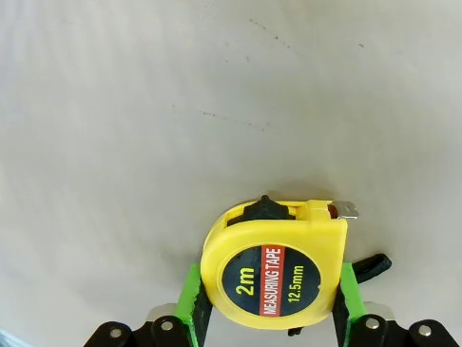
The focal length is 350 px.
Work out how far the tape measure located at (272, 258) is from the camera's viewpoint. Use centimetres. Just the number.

11.6

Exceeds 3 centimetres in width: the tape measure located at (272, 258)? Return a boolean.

true

